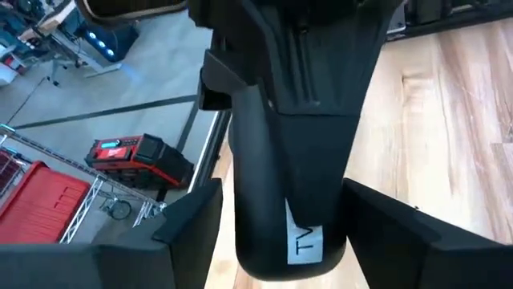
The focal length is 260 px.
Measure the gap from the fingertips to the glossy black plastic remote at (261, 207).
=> 24 millimeters
